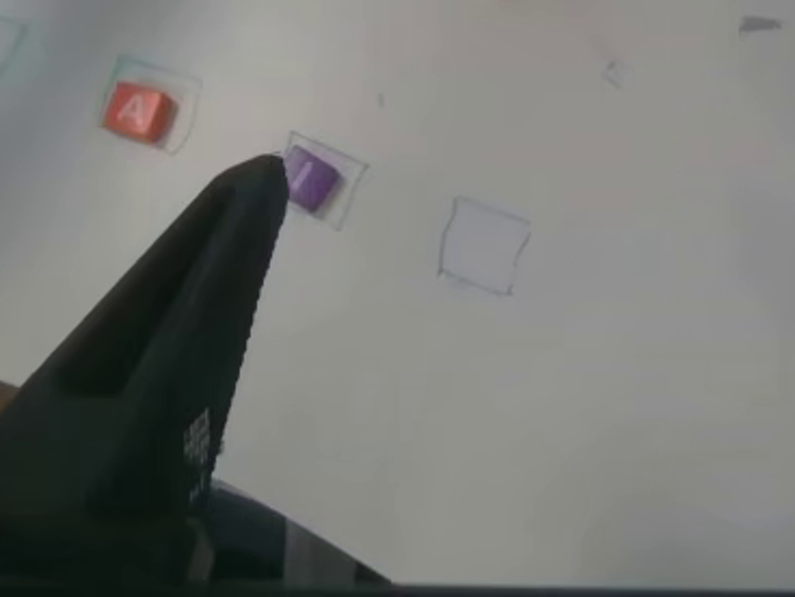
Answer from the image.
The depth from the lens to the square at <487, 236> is 433mm.
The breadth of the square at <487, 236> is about 49mm.
